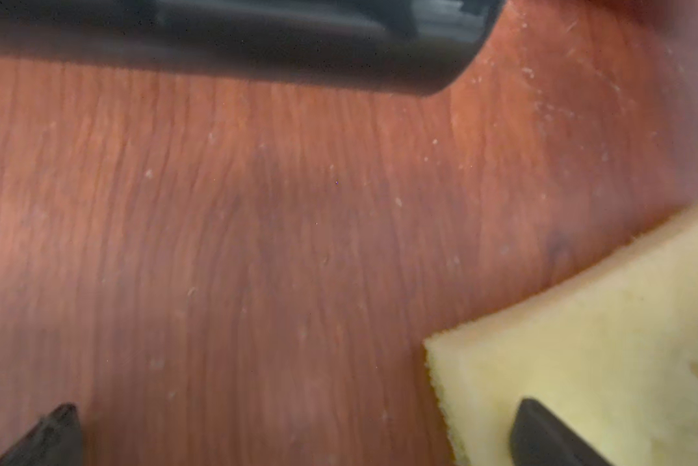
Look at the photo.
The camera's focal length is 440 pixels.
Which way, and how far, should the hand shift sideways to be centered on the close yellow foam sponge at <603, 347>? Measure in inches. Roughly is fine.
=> 3 right
